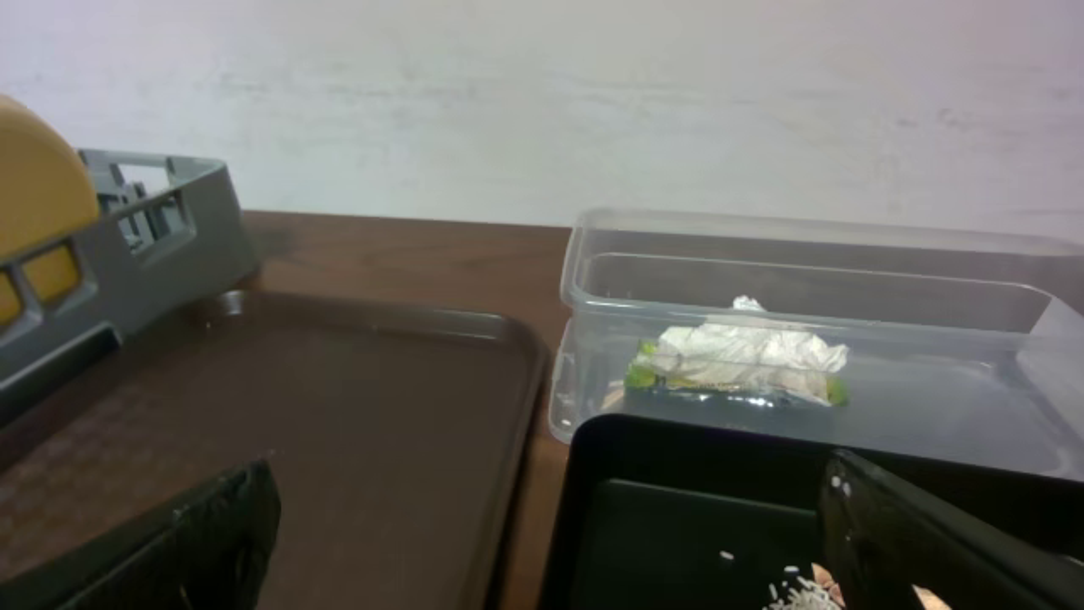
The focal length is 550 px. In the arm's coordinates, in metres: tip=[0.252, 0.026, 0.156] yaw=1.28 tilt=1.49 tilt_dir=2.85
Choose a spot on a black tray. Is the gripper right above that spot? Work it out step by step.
Black tray: pixel (686, 492)
Going straight down, the gripper lands: below the image
Offset right in the image: about 0.079 m
Offset up in the image: about 0.147 m
Image right, in the arm's axes = (cos(yaw), sin(yaw)) = (cos(1.28), sin(1.28)) = (0.287, 0.958)
Image up, in the arm's axes = (-sin(yaw), cos(yaw)) = (-0.958, 0.287)
Move = offset right * image right + offset up * image up = 0.079 * (0.287, 0.958) + 0.147 * (-0.958, 0.287) = (-0.118, 0.118) m
Target = tip + move = (0.252, 0.026) + (-0.118, 0.118) = (0.134, 0.144) m
Distance to move = sqrt((-0.118)^2 + 0.118^2) = 0.167 m
Lined up (within 0.02 m)? 0.167 >= 0.02, so no
